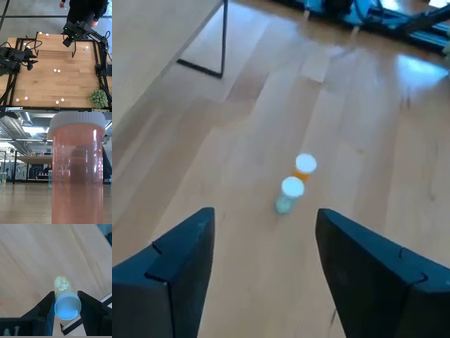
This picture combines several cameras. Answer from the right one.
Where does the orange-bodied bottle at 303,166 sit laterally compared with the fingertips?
Estimate: 72 mm to the right.

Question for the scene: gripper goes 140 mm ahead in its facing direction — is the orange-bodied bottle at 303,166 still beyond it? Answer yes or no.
Yes

